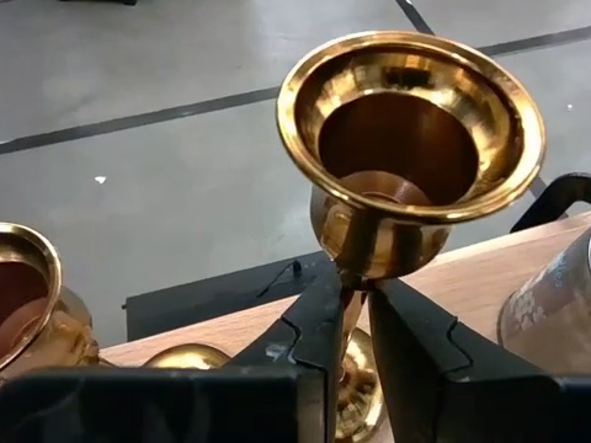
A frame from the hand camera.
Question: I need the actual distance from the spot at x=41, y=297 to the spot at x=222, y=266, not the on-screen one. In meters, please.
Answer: Approx. 1.35 meters

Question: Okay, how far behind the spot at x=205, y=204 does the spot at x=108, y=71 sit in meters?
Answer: Approx. 0.44 meters

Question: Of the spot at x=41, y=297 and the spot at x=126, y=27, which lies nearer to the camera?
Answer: The spot at x=41, y=297

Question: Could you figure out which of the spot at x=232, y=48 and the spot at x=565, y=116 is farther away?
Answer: The spot at x=232, y=48

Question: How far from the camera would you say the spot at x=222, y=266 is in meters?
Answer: Approx. 1.41 meters

